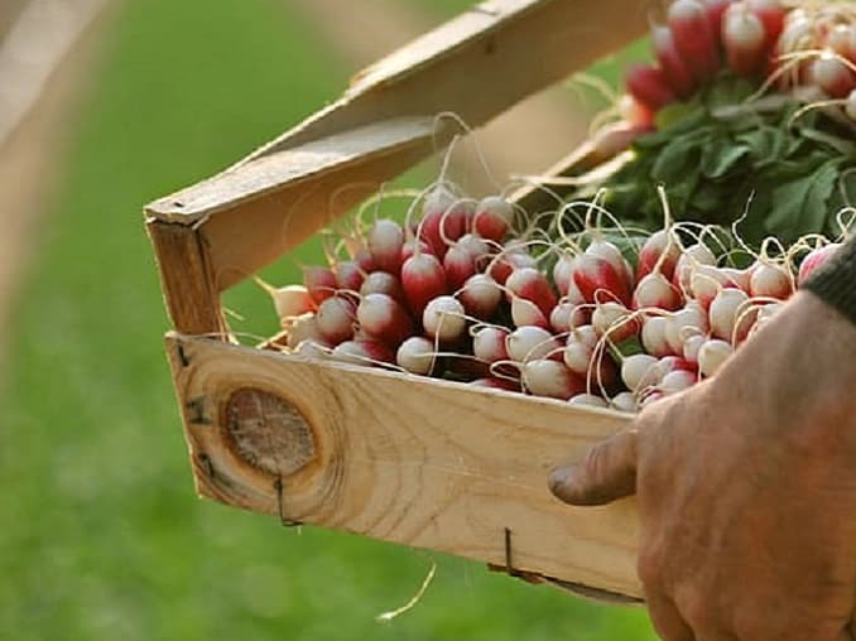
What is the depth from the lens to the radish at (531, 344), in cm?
214.7
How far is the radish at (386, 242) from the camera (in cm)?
225.3
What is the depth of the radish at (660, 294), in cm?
214.3
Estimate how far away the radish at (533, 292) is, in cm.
218.6
